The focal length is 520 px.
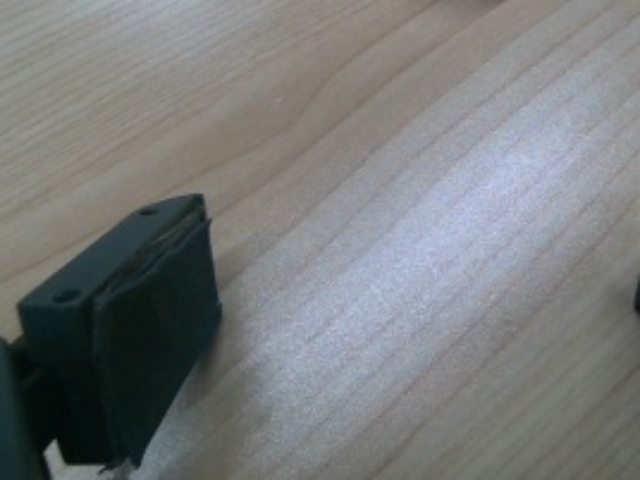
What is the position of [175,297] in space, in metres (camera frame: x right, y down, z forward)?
(-0.021, 0.009, 0.081)

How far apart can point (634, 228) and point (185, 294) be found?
89 mm

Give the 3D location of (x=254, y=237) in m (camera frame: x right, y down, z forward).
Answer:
(-0.013, 0.000, 0.110)

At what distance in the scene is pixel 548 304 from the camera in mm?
97

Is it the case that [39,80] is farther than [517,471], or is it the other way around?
[39,80]

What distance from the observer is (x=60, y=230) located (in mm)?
115

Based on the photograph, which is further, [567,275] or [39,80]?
[39,80]

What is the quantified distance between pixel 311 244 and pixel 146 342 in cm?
4.1

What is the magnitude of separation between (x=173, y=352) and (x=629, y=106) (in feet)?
0.364

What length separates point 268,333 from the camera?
101 millimetres

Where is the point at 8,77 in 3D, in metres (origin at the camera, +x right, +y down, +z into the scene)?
(-0.073, -0.039, 0.134)

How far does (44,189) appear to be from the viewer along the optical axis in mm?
120

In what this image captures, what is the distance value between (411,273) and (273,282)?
2.8cm

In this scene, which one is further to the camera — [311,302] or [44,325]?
[311,302]

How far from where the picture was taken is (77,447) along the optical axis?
7.0 cm

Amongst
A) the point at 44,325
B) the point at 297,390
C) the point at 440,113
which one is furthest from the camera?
the point at 440,113

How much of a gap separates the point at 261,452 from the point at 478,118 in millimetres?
84

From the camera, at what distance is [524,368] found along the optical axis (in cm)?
9.2

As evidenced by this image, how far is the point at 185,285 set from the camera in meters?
0.084

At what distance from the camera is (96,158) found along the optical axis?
0.122 meters

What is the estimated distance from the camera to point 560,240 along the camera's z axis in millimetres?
102

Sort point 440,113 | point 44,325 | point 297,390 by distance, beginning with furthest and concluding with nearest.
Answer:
point 440,113, point 297,390, point 44,325

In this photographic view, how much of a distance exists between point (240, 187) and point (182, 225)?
32mm
